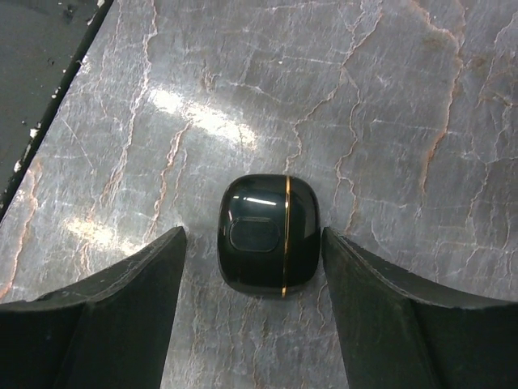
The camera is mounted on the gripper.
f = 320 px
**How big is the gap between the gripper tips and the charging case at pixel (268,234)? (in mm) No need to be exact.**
19 millimeters

